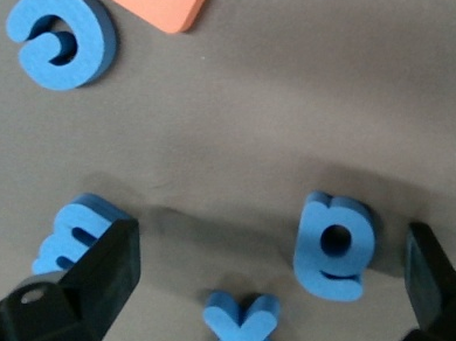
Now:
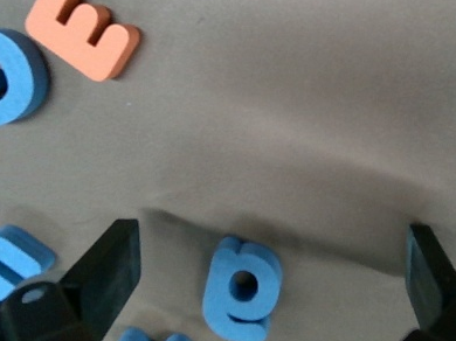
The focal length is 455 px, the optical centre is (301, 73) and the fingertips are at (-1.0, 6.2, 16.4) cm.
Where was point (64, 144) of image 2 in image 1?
[138, 105]
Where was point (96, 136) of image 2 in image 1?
[170, 94]
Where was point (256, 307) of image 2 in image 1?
[350, 262]
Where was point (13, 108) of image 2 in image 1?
[84, 69]
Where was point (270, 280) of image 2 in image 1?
[364, 233]
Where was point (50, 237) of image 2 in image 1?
[129, 203]
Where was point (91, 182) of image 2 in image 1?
[167, 144]
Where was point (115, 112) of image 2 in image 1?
[188, 68]
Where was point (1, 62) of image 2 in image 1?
[69, 21]
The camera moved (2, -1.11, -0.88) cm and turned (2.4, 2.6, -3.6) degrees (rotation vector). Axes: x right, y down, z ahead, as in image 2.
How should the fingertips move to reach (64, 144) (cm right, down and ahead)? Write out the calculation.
Match in image 1: (138, 105)
Lens distortion: small
Without the rotation = (138, 105) rotated by (-2.4, -2.6, 3.6) degrees = (111, 114)
Disparity in x = 111 − 64 = 47 px
Pixels from centre = 111 − 301 = -190 px
Depth = (focal length × move right − pixels from centre × move ahead) / disparity = (455 × 2 − (-190) × (-0.88)) / 47 = (910 − 167.2) / 47 = 742.8 / 47 = 15.8 cm
Right of the camera = (x − centre x) × depth / focal length = (64 − 301) × 15.8 / 455 = -8.2 cm
Down from the camera = (y − centre y) × depth / focal length = (144 − 73) × 15.8 / 455 = 2.5 cm
Offset = (right, down, depth) − fingertips = (-8.2, 2.5, 15.8) − (-1.0, 6.2, 16.4) = (-7.2, -3.7, -0.6) cm
Between the fingers? no
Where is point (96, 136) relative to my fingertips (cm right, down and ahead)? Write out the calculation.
Match in image 1: (170, 94)
Lens distortion: small
Without the rotation = (170, 94) rotated by (-2.4, -2.6, 3.6) degrees = (145, 105)
Disparity in x = 145 − 96 = 49 px
Pixels from centre = 145 − 301 = -156 px
Depth = (focal length × move right − pixels from centre × move ahead) / disparity = (455 × 2 − (-156) × (-0.88)) / 49 = (910 − 137.28) / 49 = 772.72 / 49 = 15.8 cm
Right of the camera = (x − centre x) × depth / focal length = (96 − 301) × 15.8 / 455 = -7.1 cm
Down from the camera = (y − centre y) × depth / focal length = (136 − 73) × 15.8 / 455 = 2.2 cm
Offset = (right, down, depth) − fingertips = (-7.1, 2.2, 15.8) − (-1.0, 6.2, 16.4) = (-6.1, -4.0, -0.6) cm
Between the fingers? no
